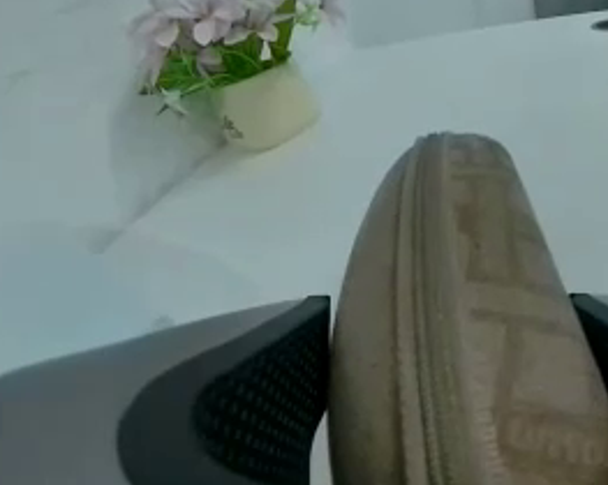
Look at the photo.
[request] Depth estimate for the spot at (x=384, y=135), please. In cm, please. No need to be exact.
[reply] 30 centimeters.
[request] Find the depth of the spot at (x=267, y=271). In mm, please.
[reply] Around 231 millimeters.
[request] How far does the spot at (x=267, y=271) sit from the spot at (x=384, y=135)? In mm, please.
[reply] My estimate is 159 millimeters.
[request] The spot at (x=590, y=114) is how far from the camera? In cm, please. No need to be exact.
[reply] 19 centimeters or so.
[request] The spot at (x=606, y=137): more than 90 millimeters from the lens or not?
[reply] Yes.
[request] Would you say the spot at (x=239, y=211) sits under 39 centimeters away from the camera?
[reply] Yes.
